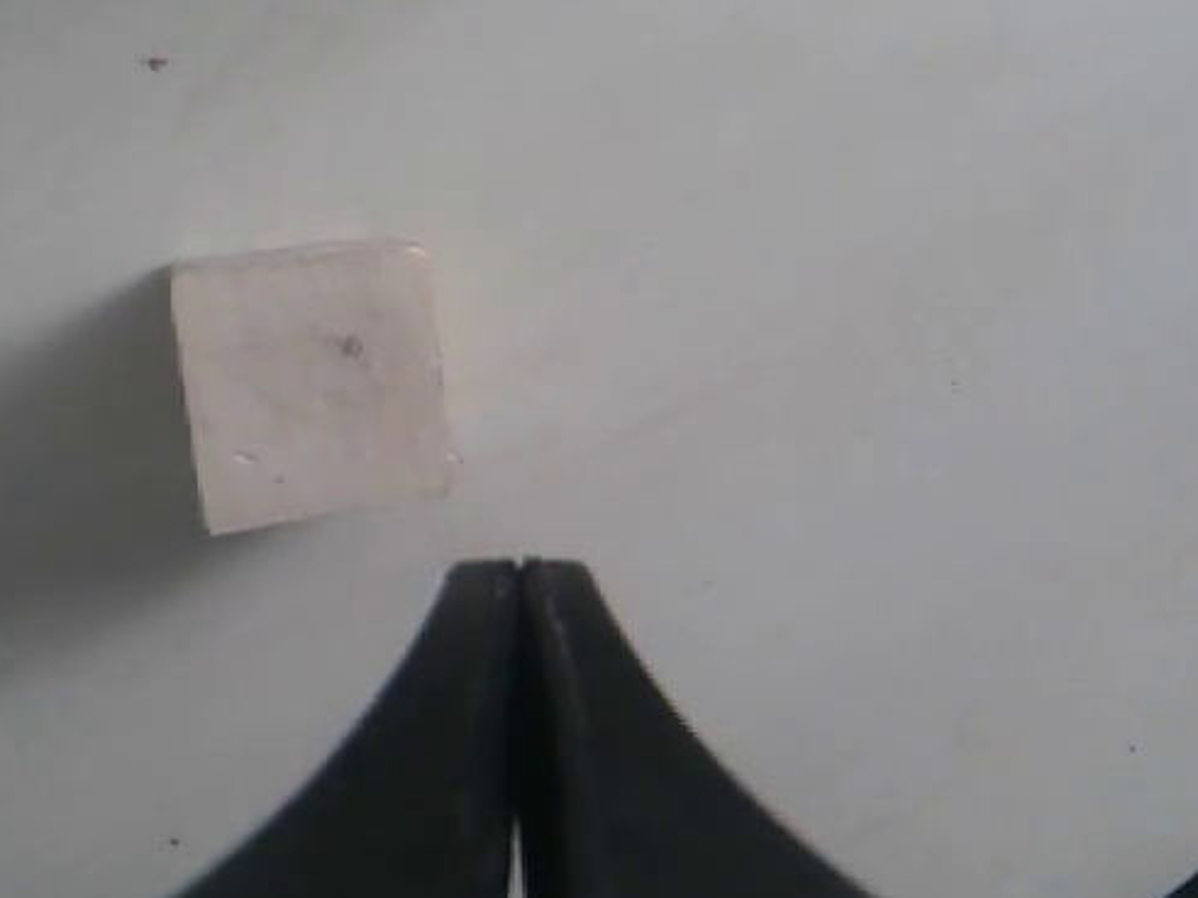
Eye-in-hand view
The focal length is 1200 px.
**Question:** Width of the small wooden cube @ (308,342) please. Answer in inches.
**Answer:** 1.5

